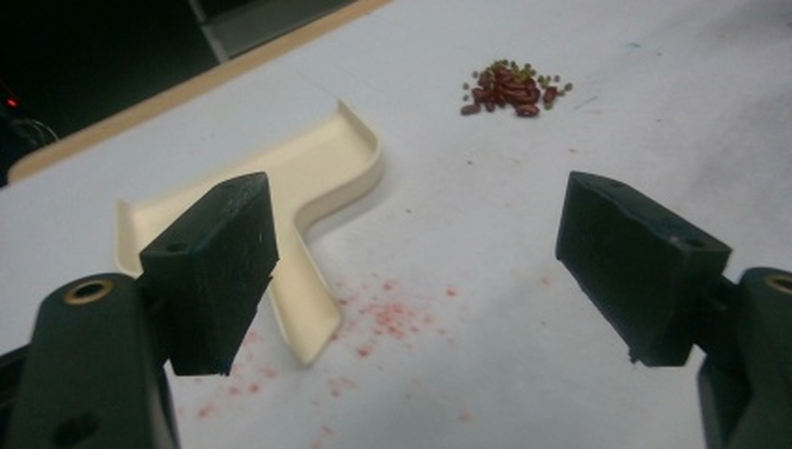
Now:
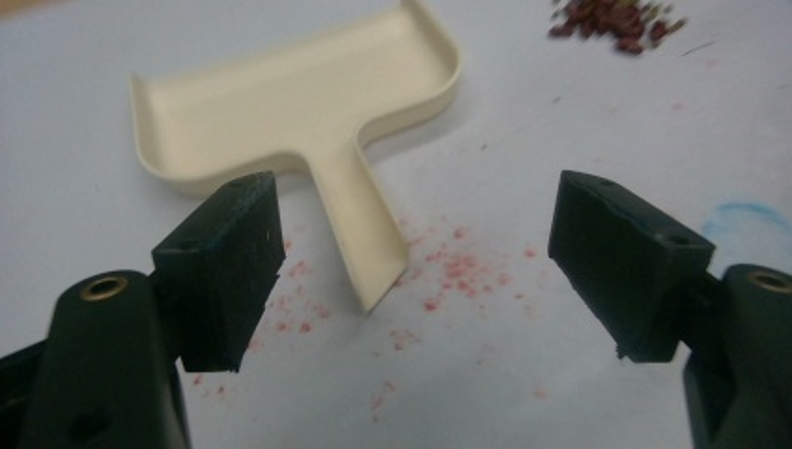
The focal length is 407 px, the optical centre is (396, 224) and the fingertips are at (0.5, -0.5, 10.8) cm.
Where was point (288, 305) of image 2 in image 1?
[240, 371]
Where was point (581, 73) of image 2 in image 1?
[489, 138]
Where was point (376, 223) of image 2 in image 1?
[313, 289]
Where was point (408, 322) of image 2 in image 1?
[344, 370]
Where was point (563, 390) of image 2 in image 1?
[486, 410]
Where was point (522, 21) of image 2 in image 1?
[437, 106]
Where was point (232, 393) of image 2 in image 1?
out of view
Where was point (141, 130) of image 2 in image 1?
[120, 243]
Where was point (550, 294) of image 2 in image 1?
[470, 326]
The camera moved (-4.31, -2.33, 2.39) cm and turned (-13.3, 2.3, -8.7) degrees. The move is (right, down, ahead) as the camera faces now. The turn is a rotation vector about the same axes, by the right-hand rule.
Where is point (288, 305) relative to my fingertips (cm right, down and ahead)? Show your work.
In image 1: (240, 371)
Lens distortion: small
With the camera's turn undone = (240, 371) rotated by (13.3, -2.3, 8.7) degrees = (216, 247)
Parallax in x = 216 - 288 = -72 px
Pixels from centre = 216 - 396 = -180 px
Depth = (focal length * move right - pixels from centre * move ahead) / parallax = (407 * (-4.31) - (-180) * 2.39) / (-72) = (-1754.17 - (-430.2)) / (-72) = -1323.97 / (-72) = 18.4 cm
Right of the camera = (x - centre x) * depth / focal length = (288 - 396) * 18.4 / 407 = -4.9 cm
Down from the camera = (y - centre y) * depth / focal length = (305 - 224) * 18.4 / 407 = 3.7 cm
Offset = (right, down, depth) - fingertips = (-4.9, 3.7, 18.4) - (0.5, -0.5, 10.8) = (-5.4, 4.2, 7.6) cm
Is that point where the fingertips would close? no
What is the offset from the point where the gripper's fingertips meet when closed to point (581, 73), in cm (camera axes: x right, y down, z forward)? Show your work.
In image 1: (489, 138)
Lens distortion: small
With the camera's turn undone = (489, 138) rotated by (13.3, -2.3, 8.7) degrees = (499, 49)
Parallax in x = 499 - 581 = -82 px
Pixels from centre = 499 - 396 = 103 px
Depth = (focal length * move right - pixels from centre * move ahead) / parallax = (407 * (-4.31) - 103 * 2.39) / (-82) = (-1754.17 - 246.17) / (-82) = -2000.34 / (-82) = 24.4 cm
Right of the camera = (x - centre x) * depth / focal length = (581 - 396) * 24.4 / 407 = 11.1 cm
Down from the camera = (y - centre y) * depth / focal length = (73 - 224) * 24.4 / 407 = -9.1 cm
Offset = (right, down, depth) - fingertips = (11.1, -9.1, 24.4) - (0.5, -0.5, 10.8) = (10.6, -8.6, 13.6) cm
Is that point where the fingertips would close? no
